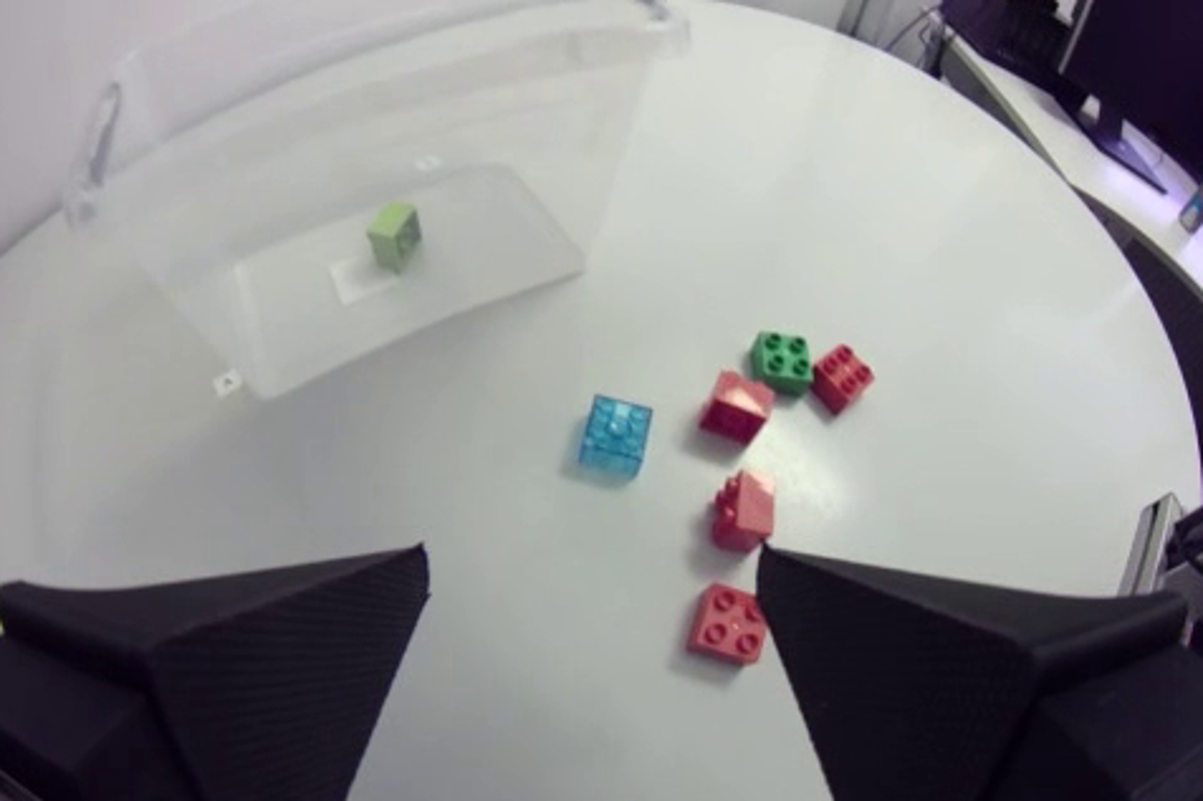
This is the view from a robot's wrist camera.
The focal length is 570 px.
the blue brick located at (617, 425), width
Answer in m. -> 0.032 m
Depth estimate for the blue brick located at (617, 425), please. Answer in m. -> 0.289 m
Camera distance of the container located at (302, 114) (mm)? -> 160 mm
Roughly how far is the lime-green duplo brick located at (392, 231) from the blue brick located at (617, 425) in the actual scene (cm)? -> 14.6 cm
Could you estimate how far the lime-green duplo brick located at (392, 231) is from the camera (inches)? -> 9.7 in
